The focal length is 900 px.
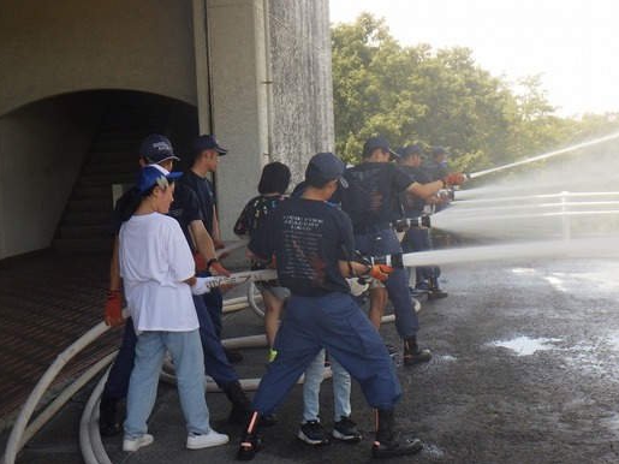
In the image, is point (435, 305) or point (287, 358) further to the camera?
point (435, 305)

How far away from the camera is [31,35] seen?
15.2m

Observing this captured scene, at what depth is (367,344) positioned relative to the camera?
17.4 ft

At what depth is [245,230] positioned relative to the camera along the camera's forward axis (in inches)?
284

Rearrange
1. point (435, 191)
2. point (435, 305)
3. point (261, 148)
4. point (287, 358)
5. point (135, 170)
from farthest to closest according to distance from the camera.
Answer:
point (135, 170)
point (261, 148)
point (435, 305)
point (435, 191)
point (287, 358)

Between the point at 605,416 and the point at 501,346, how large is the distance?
2.28 m

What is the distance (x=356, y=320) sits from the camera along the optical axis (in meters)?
5.35

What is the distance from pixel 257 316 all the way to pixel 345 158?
34781 millimetres

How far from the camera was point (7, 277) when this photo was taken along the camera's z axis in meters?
14.1

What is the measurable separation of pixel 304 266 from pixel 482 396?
2.07 metres

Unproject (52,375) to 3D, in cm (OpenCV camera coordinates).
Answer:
(-149, 83, 521)

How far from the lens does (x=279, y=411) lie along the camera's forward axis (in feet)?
21.2

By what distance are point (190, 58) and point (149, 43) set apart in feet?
2.40

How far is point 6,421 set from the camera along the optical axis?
6.21 m

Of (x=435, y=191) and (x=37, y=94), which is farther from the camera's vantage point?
(x=37, y=94)

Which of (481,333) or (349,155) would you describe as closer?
(481,333)

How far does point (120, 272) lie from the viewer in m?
5.68

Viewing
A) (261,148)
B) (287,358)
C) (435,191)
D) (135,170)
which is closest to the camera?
(287,358)

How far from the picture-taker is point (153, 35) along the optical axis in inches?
580

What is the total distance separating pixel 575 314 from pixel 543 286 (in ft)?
7.05

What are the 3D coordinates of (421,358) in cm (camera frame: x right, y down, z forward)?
(96, 108, 767)

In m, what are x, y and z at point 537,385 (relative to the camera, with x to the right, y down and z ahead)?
(1.74, 1.17, 6.83)

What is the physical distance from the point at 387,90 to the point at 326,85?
26290 mm
